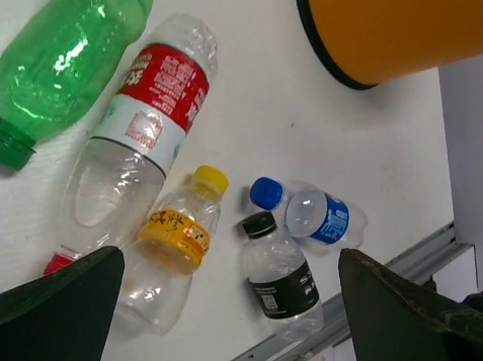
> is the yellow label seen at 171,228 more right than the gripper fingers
no
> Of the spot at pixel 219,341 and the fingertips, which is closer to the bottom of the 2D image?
the spot at pixel 219,341
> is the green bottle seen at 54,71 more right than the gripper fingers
no
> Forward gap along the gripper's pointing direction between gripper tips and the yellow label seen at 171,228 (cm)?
roughly 10.4 centimeters
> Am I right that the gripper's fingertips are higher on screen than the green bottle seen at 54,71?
no
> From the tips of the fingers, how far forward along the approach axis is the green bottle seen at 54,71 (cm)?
roughly 15.2 centimeters
